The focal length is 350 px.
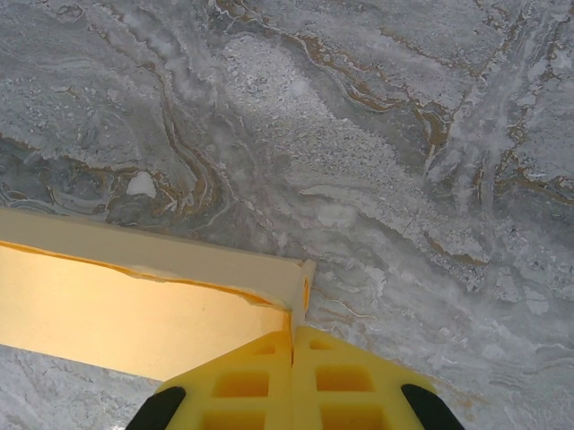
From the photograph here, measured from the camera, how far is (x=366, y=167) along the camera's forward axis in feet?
0.740

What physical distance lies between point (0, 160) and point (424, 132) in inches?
11.91

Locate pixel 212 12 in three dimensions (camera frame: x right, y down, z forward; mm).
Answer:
(-57, -152, 260)

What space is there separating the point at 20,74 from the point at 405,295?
324 millimetres

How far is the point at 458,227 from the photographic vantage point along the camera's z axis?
0.213 metres

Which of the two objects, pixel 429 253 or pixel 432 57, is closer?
pixel 429 253

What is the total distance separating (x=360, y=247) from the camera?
0.711 feet

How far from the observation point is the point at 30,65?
269mm

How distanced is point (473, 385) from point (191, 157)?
223 millimetres

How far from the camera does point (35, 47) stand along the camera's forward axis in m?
0.271

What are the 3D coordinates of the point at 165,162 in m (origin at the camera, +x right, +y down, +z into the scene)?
(-0.085, -0.037, 0.241)

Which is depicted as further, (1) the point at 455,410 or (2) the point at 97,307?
(1) the point at 455,410

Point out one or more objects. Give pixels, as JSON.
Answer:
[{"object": "thin end wall", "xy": [300, 287]}]

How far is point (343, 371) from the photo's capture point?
71mm

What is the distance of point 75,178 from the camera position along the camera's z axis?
247 millimetres

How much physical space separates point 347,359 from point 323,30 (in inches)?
9.38

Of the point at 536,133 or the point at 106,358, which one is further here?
the point at 536,133

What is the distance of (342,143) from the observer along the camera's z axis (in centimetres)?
23.0
